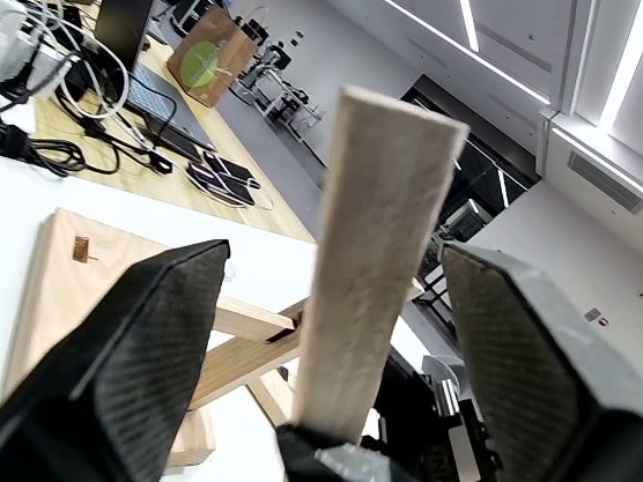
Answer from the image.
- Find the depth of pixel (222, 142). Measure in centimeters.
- Around 106.1 centimeters.
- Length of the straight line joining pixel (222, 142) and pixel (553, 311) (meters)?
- Around 1.100 meters.
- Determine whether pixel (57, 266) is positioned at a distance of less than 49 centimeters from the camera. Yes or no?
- Yes.
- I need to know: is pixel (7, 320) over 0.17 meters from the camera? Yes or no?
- Yes.
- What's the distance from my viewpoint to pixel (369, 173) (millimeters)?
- Around 61 millimeters.
